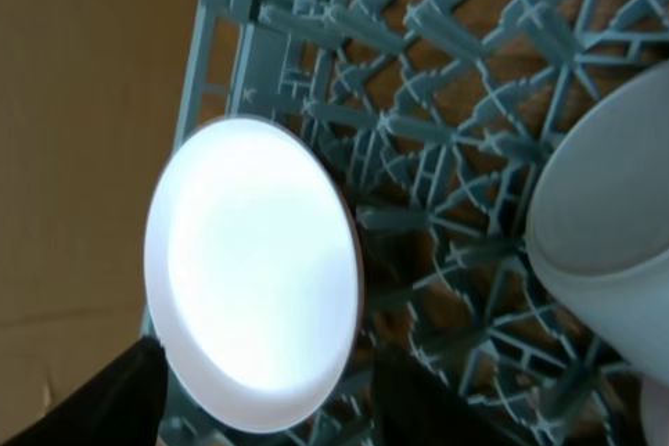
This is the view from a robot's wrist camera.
The depth of the white bowl near column 618, row 236 is 14.8 cm.
Relative to the gripper, the white bowl near column 618, row 236 is on the right.
